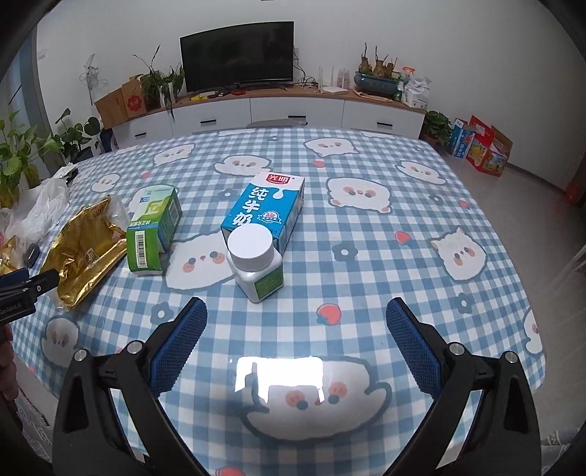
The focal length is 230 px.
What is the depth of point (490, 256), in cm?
25.7
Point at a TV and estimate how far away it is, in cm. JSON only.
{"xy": [224, 56], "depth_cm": 102.5}
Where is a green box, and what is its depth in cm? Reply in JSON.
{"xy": [153, 225], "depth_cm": 21.5}
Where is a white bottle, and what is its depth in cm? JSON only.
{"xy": [255, 261], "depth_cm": 17.3}
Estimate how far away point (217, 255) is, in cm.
25.2
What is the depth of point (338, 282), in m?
0.233
